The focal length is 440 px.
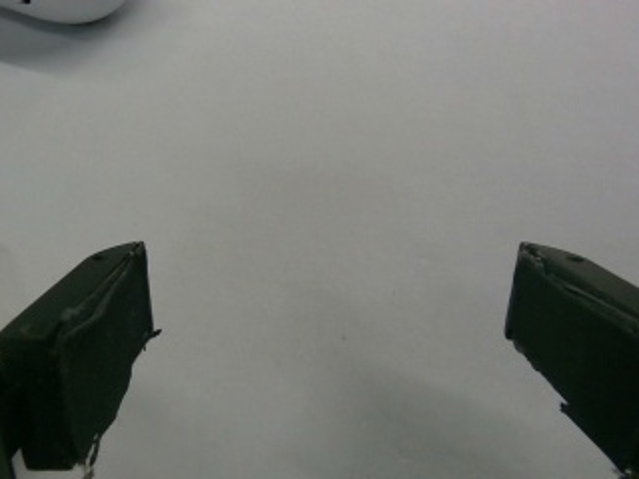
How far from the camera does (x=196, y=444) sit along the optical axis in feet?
0.413

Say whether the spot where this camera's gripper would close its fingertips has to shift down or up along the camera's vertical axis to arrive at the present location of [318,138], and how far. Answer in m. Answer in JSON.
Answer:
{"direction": "up", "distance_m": 0.052}

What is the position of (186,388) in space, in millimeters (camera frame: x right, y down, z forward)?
(-42, 47, 134)

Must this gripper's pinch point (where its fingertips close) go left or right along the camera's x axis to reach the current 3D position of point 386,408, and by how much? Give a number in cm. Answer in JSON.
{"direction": "right", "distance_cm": 1.9}

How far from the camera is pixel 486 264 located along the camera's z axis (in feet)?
0.542

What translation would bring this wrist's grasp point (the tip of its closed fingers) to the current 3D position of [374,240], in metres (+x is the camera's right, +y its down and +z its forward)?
(0.019, -0.006, 0.056)

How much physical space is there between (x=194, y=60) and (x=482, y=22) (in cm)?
16.6

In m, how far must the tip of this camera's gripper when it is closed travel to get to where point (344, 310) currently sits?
0.044

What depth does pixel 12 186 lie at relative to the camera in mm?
173

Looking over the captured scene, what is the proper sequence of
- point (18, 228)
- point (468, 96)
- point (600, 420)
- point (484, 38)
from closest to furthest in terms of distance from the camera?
point (600, 420), point (18, 228), point (468, 96), point (484, 38)

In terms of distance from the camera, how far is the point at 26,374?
5.9cm

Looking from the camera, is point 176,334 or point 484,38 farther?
point 484,38

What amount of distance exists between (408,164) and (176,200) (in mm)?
100

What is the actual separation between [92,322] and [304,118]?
0.515 feet

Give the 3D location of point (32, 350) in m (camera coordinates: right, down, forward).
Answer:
(-0.040, 0.016, 0.058)

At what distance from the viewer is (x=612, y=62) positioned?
238 mm

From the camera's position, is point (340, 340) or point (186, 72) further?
point (186, 72)

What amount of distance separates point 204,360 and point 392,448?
64mm

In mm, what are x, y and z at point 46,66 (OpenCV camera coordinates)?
(-143, -91, 217)

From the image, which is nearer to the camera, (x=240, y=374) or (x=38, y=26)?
(x=240, y=374)

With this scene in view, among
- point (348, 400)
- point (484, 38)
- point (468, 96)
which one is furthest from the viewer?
point (484, 38)

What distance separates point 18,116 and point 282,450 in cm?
19.2

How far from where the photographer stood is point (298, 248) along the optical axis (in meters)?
0.165

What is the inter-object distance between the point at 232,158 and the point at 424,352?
11.1 cm

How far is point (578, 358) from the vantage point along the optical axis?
0.076 meters

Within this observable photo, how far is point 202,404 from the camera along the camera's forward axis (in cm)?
13.2

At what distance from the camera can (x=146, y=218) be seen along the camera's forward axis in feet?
0.553
